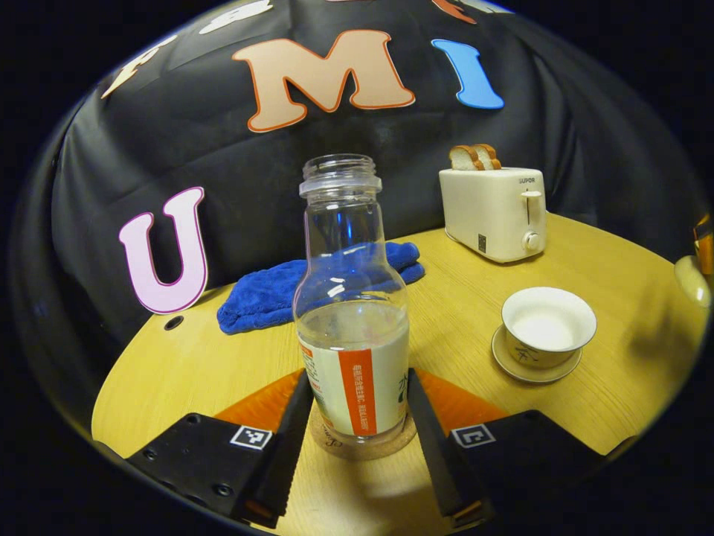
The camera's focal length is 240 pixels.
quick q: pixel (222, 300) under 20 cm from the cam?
No.

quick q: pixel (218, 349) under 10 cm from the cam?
No.

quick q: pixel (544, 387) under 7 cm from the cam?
No.

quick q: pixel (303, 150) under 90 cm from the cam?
Yes.

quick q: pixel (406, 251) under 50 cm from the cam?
Yes.

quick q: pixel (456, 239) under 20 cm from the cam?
No.

